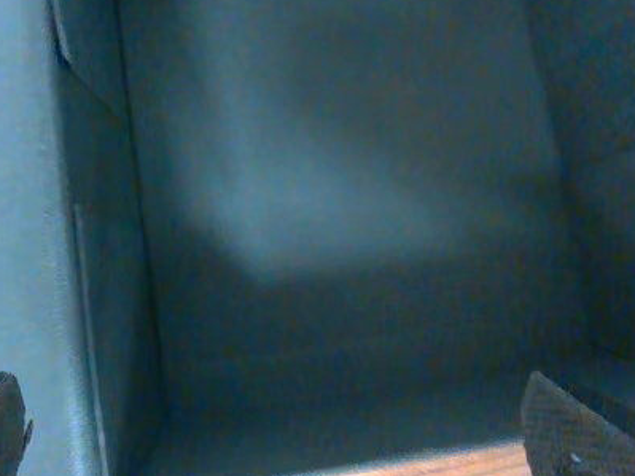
[INFO] the point at (573, 97) distance from viewpoint: 8.6 inches
[INFO] estimated depth of the point at (470, 231): 8.8 inches
[INFO] the point at (503, 61) distance to camera: 9.1 inches
